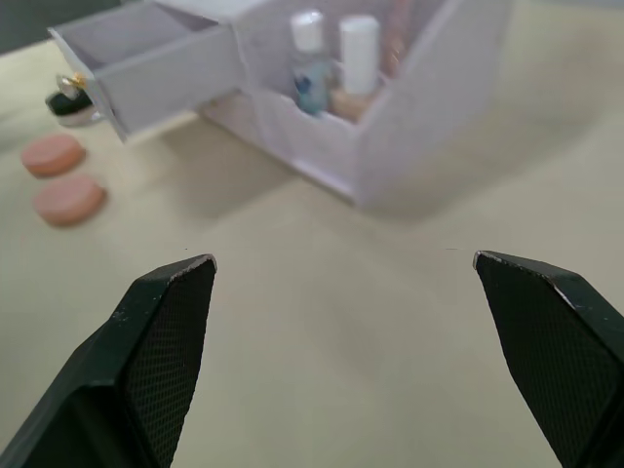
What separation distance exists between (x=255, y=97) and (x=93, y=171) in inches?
7.10

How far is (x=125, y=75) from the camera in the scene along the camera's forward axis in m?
0.248

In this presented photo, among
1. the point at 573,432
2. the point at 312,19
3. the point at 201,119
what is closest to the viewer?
the point at 573,432

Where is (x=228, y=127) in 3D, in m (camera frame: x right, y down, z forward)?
(-0.077, -0.100, 0.365)

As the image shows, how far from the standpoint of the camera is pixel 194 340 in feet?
0.272

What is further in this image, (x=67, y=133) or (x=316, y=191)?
(x=67, y=133)

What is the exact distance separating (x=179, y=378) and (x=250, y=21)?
26.0 cm

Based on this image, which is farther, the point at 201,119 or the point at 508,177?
the point at 201,119

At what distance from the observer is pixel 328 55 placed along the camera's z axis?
0.878 feet

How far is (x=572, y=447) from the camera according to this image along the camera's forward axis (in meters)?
0.065

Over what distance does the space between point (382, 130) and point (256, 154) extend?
0.445 feet

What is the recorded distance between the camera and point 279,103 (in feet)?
0.938

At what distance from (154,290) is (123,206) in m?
0.281

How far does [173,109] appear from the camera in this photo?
27.9cm

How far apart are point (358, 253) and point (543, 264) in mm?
167

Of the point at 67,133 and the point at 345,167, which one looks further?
the point at 67,133

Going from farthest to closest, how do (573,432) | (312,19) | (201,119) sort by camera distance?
(201,119)
(312,19)
(573,432)

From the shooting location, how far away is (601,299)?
0.068 meters

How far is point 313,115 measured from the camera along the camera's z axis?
0.289 m

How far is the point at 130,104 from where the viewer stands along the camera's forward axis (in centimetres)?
25.9

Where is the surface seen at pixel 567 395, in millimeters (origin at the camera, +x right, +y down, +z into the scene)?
(45, 28, 66)

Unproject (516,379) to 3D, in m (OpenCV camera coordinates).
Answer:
(0.045, 0.032, 0.083)
